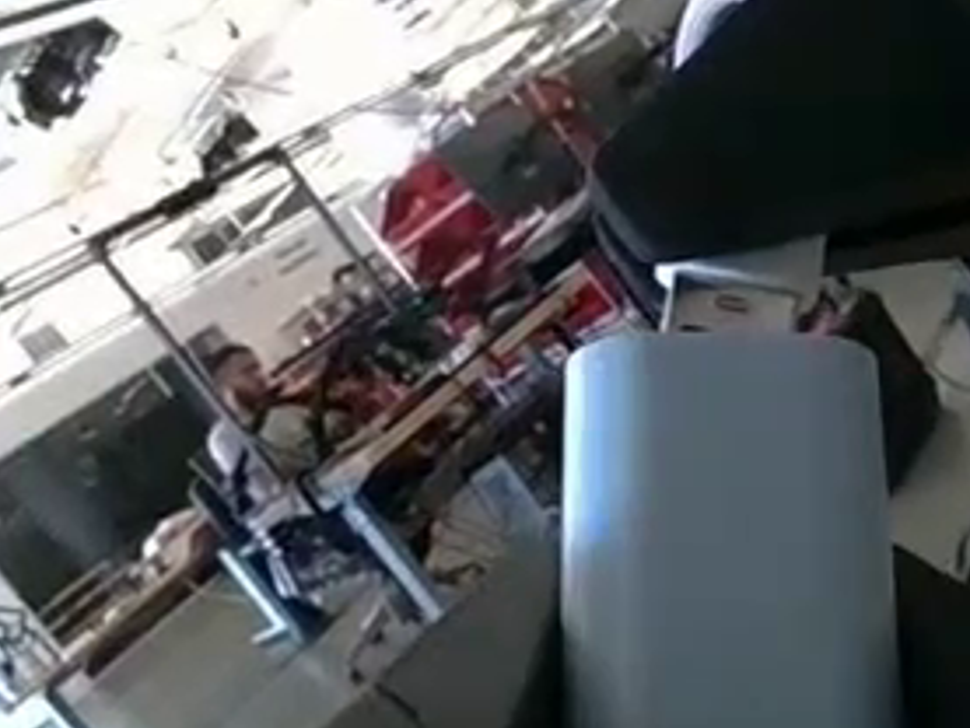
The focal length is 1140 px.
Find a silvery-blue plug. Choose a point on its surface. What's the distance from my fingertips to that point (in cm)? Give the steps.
Where the fingertips would meet: pixel (721, 596), depth: about 11.0 cm
Silvery-blue plug: pixel (712, 582), depth: about 8.4 cm
Forward = object depth - fingertip depth = 8.4 - 11.0 = -2.6 cm
Right of the fingertips: about -0.3 cm
Down from the fingertips: about -0.5 cm
Total distance = sqrt(forward^2 + right^2 + down^2) = sqrt((-2.6)^2 + (-0.3)^2 + (-0.5)^2) = 2.7 cm
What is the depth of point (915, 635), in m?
0.089
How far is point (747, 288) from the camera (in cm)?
11.1
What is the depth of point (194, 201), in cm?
464.7
